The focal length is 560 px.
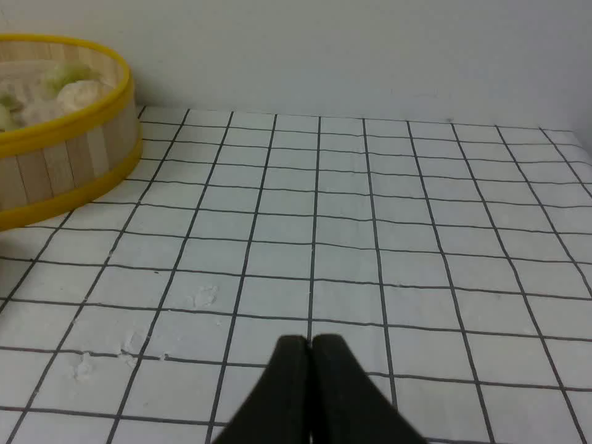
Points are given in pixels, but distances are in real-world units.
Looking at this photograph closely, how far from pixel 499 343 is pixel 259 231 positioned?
0.187m

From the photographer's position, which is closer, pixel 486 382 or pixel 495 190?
pixel 486 382

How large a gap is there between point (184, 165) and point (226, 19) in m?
0.168

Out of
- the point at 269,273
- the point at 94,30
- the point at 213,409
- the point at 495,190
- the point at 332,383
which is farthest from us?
the point at 94,30

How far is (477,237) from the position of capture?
43.2 centimetres

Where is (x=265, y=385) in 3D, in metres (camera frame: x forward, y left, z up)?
(0.092, 0.005, -0.027)

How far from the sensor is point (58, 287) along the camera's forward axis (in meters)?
0.365

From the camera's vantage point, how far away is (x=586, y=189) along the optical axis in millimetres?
502

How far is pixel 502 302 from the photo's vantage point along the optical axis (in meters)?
0.370

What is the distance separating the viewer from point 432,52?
0.580 m

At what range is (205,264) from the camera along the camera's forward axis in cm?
39.0

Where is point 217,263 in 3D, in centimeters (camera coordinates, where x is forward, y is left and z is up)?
(39.2, 5.5, -2.9)

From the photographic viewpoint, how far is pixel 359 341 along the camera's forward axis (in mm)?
335

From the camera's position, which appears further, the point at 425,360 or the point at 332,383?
the point at 425,360

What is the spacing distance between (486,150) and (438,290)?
0.236 metres

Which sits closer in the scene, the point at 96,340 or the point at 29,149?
the point at 96,340

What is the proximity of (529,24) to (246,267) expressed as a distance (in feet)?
1.276

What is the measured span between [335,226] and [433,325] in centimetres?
12.1

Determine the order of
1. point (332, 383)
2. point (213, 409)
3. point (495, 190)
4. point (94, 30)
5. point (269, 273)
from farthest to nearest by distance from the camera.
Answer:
point (94, 30) → point (495, 190) → point (269, 273) → point (213, 409) → point (332, 383)

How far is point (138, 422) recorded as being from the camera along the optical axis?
0.282m

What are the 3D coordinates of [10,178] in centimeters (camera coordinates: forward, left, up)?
(39.9, 20.3, 3.1)

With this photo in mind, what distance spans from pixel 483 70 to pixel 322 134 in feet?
0.597

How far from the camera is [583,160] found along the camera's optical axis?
550 mm
